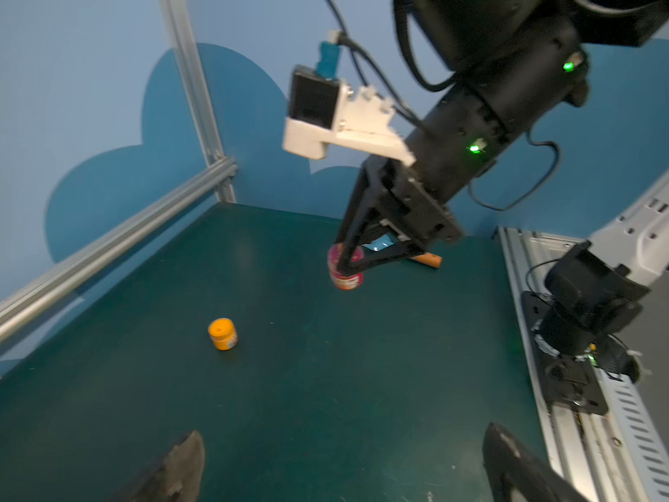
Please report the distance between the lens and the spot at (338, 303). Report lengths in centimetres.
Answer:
47.7 centimetres
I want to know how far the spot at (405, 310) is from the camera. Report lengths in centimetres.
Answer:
46.3 centimetres
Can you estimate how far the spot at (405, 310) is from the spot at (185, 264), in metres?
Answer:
0.428 metres
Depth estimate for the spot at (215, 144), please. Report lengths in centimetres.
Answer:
69.8 centimetres
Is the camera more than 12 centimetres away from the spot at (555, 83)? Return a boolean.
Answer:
true
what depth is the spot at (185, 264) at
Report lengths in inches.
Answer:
22.0 inches
